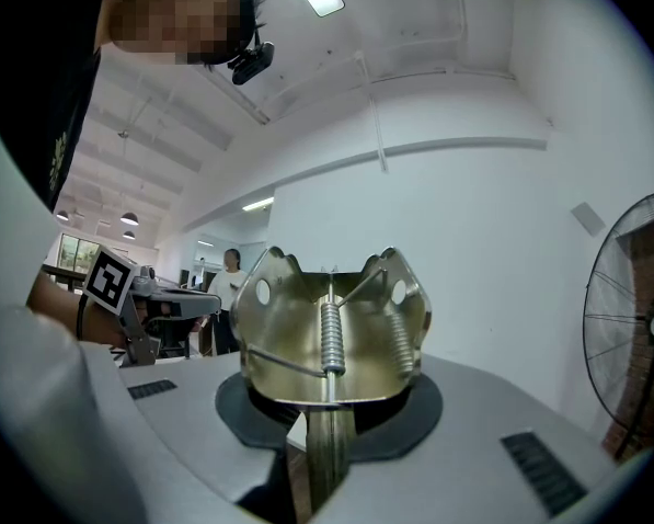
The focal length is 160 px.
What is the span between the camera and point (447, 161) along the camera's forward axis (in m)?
0.776

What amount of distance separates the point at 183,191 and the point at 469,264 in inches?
222.49

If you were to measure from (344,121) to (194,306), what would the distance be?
163.2 cm

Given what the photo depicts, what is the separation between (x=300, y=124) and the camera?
142.7 centimetres

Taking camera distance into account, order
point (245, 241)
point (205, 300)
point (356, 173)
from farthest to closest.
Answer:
point (245, 241)
point (356, 173)
point (205, 300)

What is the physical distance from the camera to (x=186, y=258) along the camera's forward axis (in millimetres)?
3368

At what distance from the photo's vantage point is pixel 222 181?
6.751 feet

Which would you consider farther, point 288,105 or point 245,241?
point 245,241

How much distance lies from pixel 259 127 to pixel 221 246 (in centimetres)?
358.2

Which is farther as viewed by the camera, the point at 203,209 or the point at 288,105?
the point at 203,209

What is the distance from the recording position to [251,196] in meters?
1.661

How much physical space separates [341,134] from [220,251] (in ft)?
15.432

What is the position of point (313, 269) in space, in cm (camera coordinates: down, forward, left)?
(4.9, 111.1, 8.9)

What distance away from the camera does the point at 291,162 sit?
135.5cm

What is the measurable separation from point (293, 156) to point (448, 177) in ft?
4.239

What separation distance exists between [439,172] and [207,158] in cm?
402.1

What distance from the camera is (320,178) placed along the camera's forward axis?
121.9cm

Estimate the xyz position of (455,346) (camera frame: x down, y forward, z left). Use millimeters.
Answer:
(427, 642, -630)

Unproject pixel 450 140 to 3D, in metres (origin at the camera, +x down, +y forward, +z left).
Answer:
(-0.756, 0.736, -0.771)

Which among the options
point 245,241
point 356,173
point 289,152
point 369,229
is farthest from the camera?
point 245,241

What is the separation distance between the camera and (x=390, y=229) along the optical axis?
0.901 meters

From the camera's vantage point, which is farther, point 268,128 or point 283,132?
point 268,128

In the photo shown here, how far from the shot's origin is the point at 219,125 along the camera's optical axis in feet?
6.365
